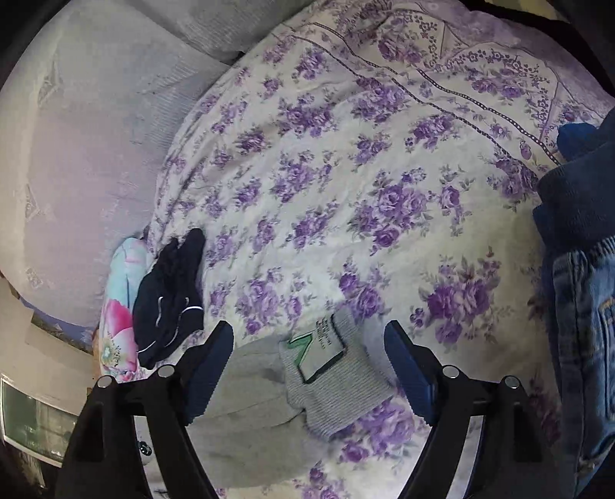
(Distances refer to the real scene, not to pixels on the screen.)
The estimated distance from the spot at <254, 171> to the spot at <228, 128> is 98 millimeters.
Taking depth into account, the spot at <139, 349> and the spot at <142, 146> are 454 millimeters apart.
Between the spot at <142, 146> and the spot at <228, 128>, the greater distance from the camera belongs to the spot at <142, 146>.
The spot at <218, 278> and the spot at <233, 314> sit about 78 millimeters from each other.
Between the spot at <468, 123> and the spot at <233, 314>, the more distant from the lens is the spot at <233, 314>.
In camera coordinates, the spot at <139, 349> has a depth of 374 millimeters.
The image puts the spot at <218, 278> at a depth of 323 millimeters.
